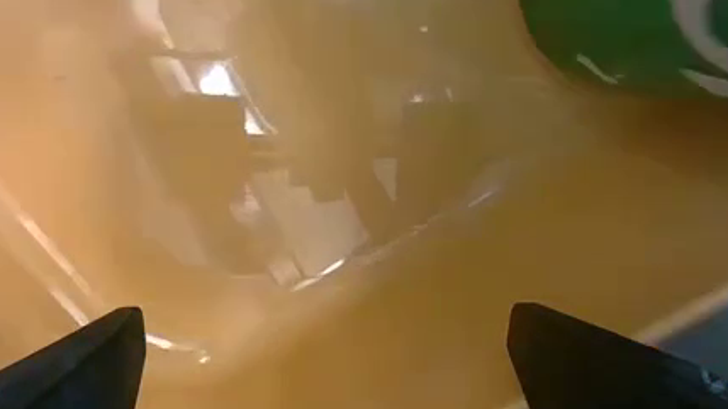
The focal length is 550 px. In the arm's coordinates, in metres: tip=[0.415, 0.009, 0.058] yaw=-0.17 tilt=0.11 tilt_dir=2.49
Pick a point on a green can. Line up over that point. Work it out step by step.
Green can: pixel (700, 7)
Where the gripper would land: (341, 237)
Gap right in the image ≈ 0.055 m
Gap up in the image ≈ 0.060 m
Image right, in the arm's axes = (cos(yaw), sin(yaw)) = (cos(-0.17), sin(-0.17)) = (0.986, -0.169)
Image up, in the arm's axes = (-sin(yaw), cos(yaw)) = (0.169, 0.986)
Move = gap right × image right + gap up × image up = 0.055 × (0.986, -0.169) + 0.060 × (0.169, 0.986) = (0.064, 0.050) m
New position = tip + move = (0.415, 0.009) + (0.064, 0.050) = (0.479, 0.059) m
Distance to move = √(0.064² + 0.050²) = 0.081 m
Lined up before the move (within 0.02 m)? 0.081 ≥ 0.02, so no
